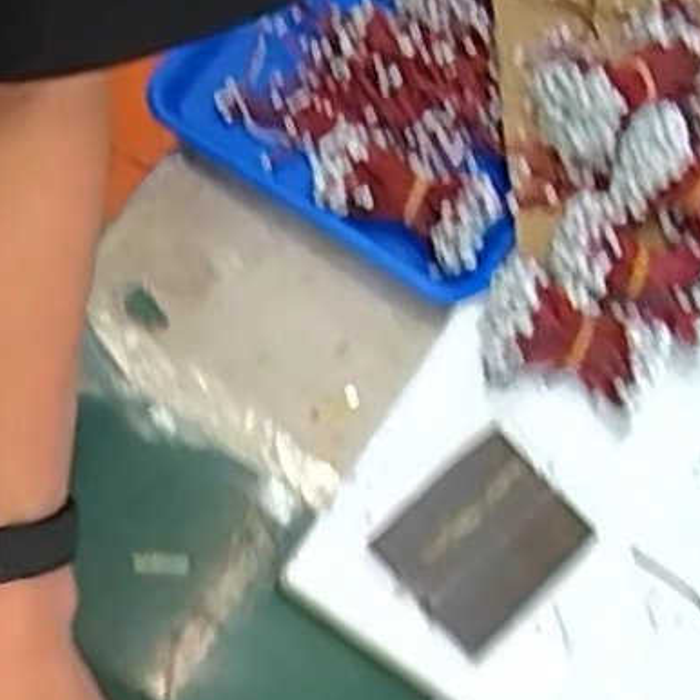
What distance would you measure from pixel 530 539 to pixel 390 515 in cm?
7.6

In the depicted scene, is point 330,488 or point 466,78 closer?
point 330,488

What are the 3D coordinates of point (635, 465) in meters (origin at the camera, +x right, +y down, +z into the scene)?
(0.162, 0.065, 0.700)

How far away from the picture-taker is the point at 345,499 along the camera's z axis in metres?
0.674

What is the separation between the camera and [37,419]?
443 mm

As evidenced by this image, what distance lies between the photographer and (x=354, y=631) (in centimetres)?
66.5

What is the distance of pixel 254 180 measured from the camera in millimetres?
744

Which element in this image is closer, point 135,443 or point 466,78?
point 135,443

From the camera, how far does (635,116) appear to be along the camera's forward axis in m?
0.726

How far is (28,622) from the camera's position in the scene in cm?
47.4

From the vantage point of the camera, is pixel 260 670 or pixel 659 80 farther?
pixel 659 80

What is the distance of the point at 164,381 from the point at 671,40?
1.210ft

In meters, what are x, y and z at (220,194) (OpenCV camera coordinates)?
(-0.080, -0.096, 0.743)

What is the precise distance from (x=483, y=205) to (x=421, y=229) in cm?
4.0

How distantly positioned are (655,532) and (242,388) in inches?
9.77

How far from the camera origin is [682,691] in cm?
67.1

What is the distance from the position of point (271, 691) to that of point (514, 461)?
18.2 cm

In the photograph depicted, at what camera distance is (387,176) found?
0.722 metres

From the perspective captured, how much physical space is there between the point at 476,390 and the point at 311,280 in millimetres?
123

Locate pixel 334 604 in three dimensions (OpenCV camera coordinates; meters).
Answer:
(-0.009, 0.139, 0.666)

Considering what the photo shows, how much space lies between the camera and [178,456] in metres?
0.693
